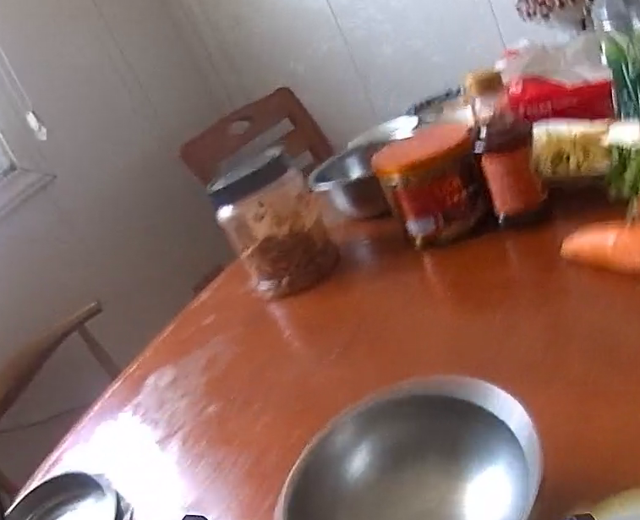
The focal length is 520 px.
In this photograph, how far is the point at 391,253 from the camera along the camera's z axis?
1.782ft

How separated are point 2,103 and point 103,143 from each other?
312 millimetres

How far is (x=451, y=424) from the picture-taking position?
0.754ft

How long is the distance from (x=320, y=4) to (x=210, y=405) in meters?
1.163

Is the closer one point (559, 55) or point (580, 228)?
point (580, 228)

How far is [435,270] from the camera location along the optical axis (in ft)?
1.551

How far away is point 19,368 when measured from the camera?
1.003 meters

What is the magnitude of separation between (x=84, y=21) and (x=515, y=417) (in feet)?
4.854

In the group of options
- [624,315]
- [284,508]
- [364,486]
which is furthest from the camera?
[624,315]

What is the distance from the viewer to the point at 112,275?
4.244 ft

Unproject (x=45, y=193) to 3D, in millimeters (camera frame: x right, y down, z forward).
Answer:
(-677, -198, 1165)

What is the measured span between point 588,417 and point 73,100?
1.360 meters

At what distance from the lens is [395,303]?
0.452 meters

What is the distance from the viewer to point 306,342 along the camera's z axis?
0.462 metres

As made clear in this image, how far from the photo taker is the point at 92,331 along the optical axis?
123.2 cm

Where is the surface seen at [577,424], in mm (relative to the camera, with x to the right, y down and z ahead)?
(144, 88, 257)

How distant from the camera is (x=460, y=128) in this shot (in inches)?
20.16

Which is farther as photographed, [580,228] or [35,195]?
[35,195]

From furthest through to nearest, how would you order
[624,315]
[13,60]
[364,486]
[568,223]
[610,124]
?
[13,60] → [610,124] → [568,223] → [624,315] → [364,486]

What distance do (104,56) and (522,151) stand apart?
125.4 centimetres

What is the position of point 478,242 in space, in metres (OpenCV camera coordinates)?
(0.150, -0.020, 0.485)

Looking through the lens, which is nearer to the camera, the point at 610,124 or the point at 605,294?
the point at 605,294

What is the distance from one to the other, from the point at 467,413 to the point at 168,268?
1.293m
